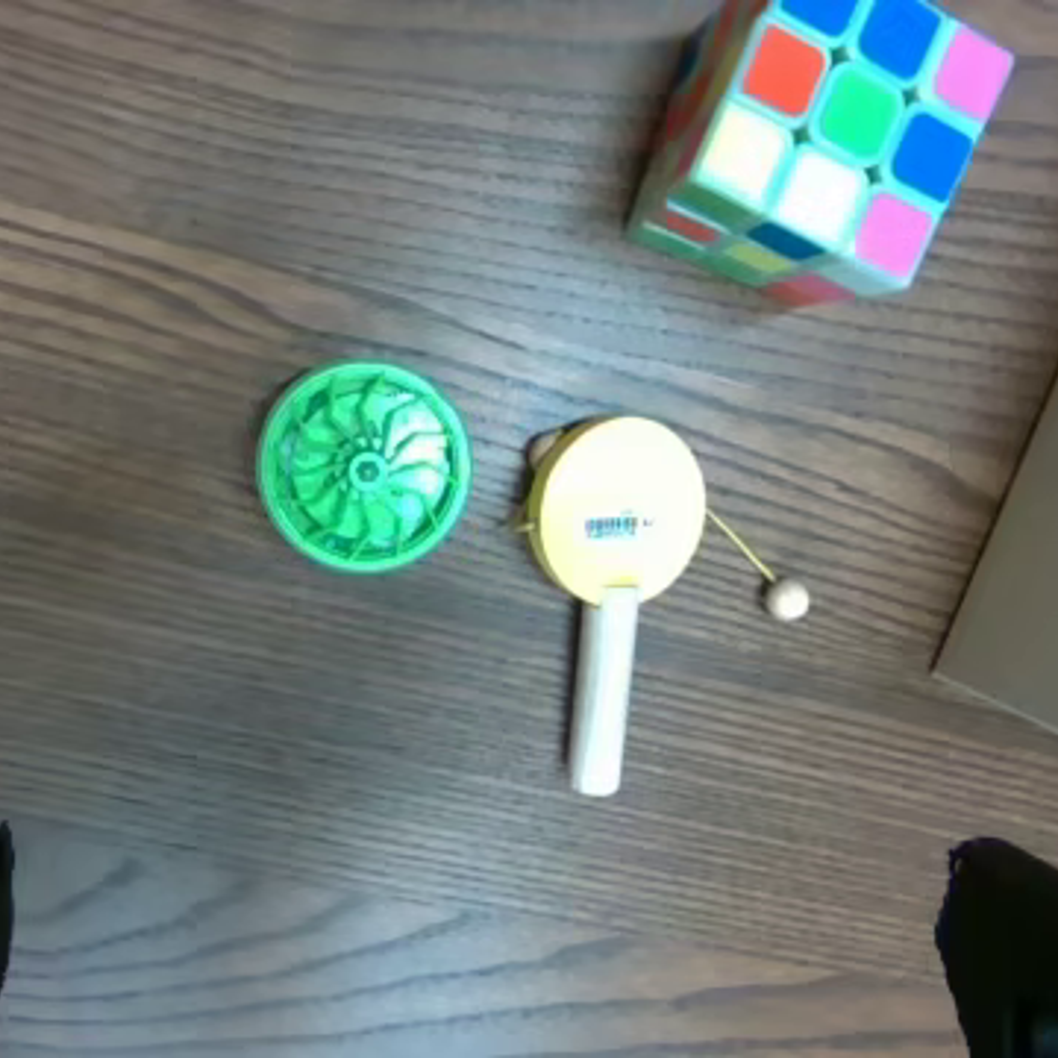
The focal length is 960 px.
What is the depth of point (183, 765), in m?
0.258
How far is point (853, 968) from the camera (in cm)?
29.5
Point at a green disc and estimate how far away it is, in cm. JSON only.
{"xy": [365, 456], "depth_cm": 23.0}
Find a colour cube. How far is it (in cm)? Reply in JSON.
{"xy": [836, 98], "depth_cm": 20.2}
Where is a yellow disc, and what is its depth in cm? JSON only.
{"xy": [618, 495], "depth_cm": 24.9}
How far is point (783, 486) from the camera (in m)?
0.271
